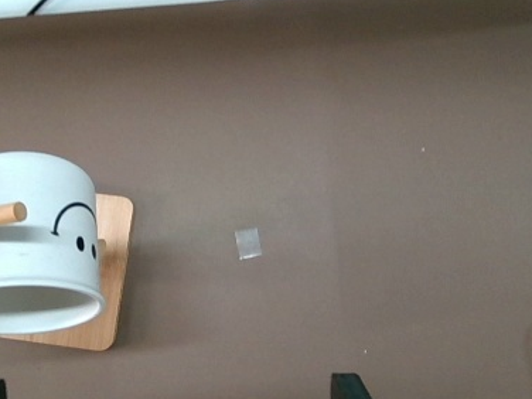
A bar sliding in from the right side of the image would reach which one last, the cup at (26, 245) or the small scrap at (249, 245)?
the cup
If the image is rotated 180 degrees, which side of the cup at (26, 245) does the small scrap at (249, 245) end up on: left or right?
left
